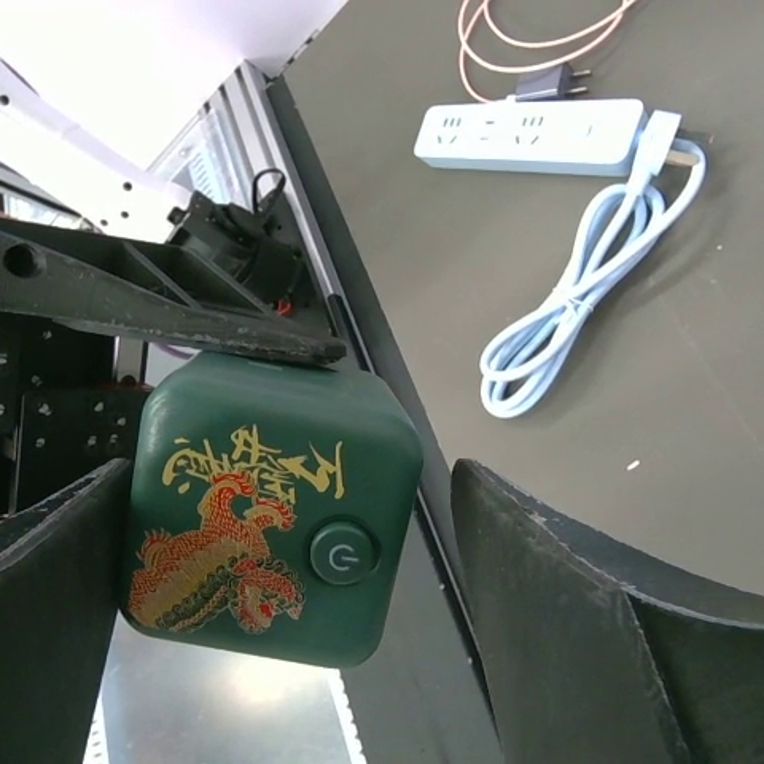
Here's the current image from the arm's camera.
Distance from the fingertips to the round power button: 3.3 cm.
The range from the camera to the white power strip is 44.5 cm.
The left/right displacement of the white power strip relative to the tool tip is 16.4 cm to the right.
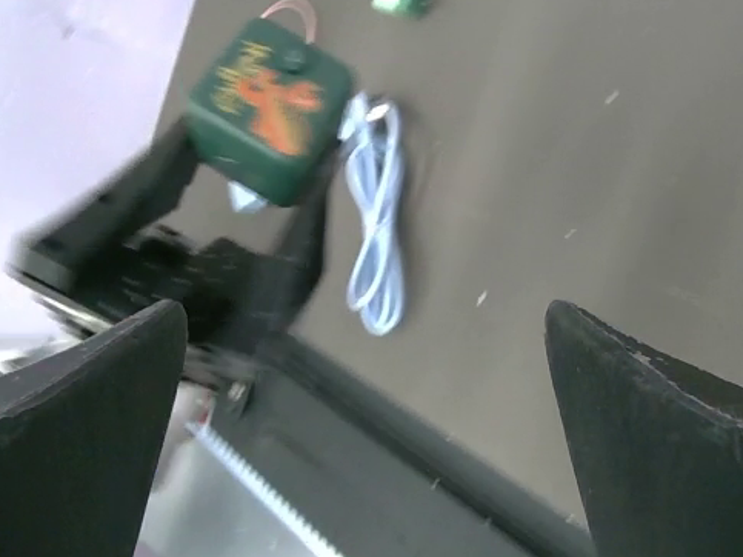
Distance from the fingertips to the cube: 12.7 cm.
